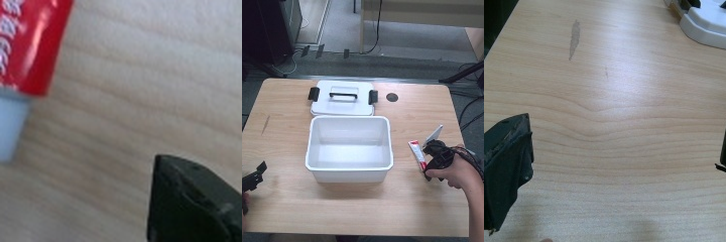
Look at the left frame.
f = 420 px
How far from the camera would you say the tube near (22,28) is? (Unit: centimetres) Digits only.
9.2
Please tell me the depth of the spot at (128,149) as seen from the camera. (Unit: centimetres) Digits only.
12.8
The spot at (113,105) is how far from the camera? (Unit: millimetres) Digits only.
123
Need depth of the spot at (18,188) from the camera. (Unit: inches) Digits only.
4.8
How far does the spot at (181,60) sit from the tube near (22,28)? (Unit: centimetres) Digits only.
5.0
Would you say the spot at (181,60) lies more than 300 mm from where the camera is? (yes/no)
no
